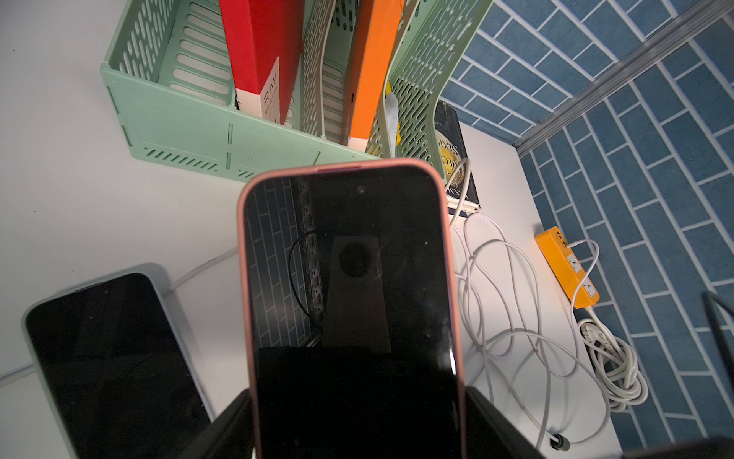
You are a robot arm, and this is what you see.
Question: Of the surface at [454, 412] and the surface at [558, 103], which lies nearer to the camera?
Answer: the surface at [454, 412]

Question: Of the surface at [513, 176] and the surface at [221, 110], which lies nearer to the camera?
Answer: the surface at [221, 110]

Question: Of the surface at [511, 182] and the surface at [138, 271], which lies nearer to the camera?
Answer: the surface at [138, 271]

Question: From the camera's point of view, is the surface at [319, 99] more than 15 cm away?
Answer: yes

Question: Report the point-to-point distance between the surface at [558, 103] and the surface at [221, 110].
Answer: 72.5 cm

Question: how far between the surface at [138, 271] and the surface at [454, 412]
Answer: 25.5 cm

